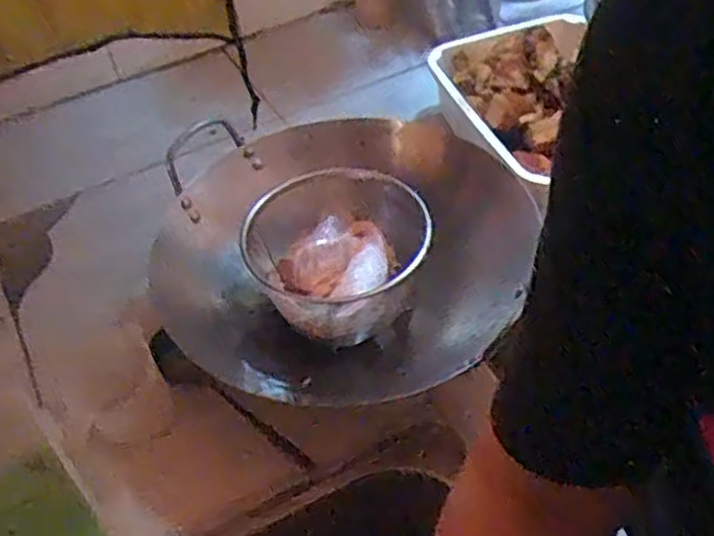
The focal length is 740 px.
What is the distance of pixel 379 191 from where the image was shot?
0.786 metres

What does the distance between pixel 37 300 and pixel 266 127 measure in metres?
0.379

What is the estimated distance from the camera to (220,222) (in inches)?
31.13

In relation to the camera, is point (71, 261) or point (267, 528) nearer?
point (267, 528)

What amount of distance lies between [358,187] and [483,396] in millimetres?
252

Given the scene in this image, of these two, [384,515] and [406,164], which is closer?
[384,515]

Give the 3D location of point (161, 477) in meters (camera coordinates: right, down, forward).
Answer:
(-0.172, 0.184, 0.651)

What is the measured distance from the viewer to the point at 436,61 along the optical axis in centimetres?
95.8

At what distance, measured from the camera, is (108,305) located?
865 millimetres

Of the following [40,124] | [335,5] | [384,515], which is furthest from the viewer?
[335,5]

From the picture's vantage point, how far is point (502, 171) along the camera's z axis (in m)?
0.760

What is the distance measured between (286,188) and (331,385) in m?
0.204

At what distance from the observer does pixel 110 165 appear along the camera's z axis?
1143mm

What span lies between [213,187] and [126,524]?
1.142 ft

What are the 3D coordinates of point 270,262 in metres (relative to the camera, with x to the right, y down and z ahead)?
(-0.087, -0.005, 0.747)

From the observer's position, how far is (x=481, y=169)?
2.508 ft

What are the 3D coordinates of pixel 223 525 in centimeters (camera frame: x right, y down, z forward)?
(-11.6, 22.4, 64.4)

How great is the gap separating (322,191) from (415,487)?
0.306 metres

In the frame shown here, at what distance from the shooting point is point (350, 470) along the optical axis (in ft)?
2.196

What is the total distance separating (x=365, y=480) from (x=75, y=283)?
1.378ft

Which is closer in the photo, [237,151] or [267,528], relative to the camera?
[267,528]

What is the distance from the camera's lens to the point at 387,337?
75.2 centimetres

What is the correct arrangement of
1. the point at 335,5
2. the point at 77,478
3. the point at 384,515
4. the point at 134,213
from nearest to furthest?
the point at 77,478, the point at 384,515, the point at 134,213, the point at 335,5
